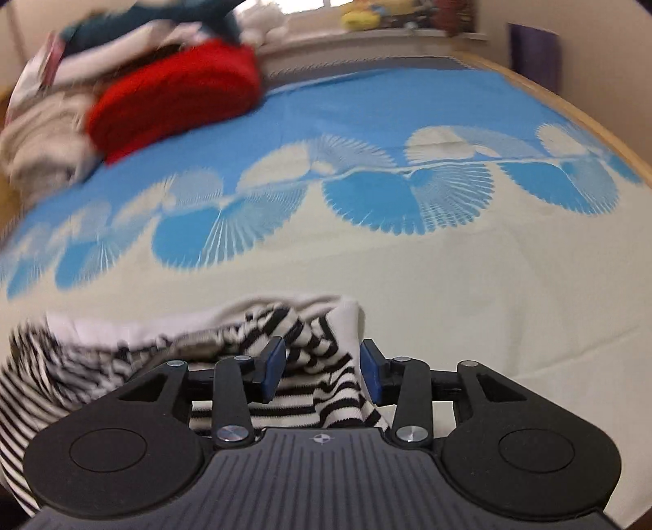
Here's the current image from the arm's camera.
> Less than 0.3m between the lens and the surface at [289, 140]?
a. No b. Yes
a
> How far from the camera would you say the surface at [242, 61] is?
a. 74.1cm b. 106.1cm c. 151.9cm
a
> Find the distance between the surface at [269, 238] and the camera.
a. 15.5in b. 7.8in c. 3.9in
a
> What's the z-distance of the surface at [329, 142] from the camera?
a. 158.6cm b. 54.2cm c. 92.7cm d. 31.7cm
b
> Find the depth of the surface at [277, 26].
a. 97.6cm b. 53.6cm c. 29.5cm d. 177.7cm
a
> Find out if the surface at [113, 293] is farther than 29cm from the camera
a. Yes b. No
a
